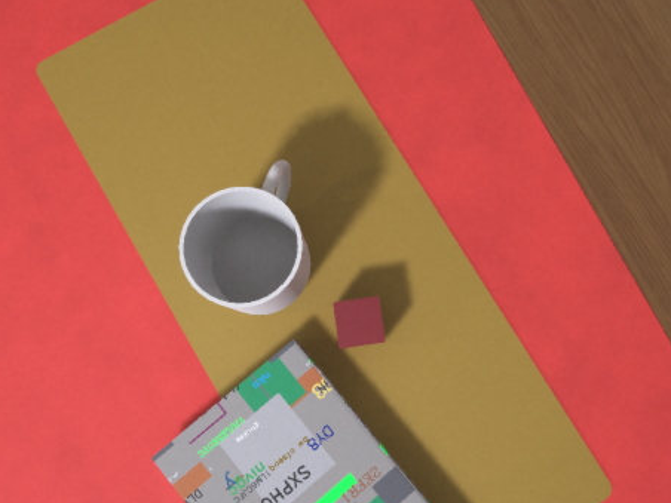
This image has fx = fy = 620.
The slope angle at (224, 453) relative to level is 0°.
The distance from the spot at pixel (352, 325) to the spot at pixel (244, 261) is 12cm.
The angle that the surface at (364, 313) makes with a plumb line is 90°.
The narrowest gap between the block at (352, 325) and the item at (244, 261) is 3cm.
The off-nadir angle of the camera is 9°.
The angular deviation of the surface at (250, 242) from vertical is 90°.
